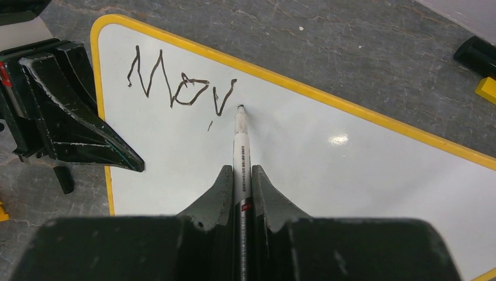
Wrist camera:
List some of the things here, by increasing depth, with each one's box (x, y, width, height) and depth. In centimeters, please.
1. whiteboard with yellow frame: [91, 15, 405, 264]; 19.4 cm
2. black cylindrical object: [453, 36, 43, 43]; 37.4 cm
3. yellow block: [475, 77, 21, 27]; 38.0 cm

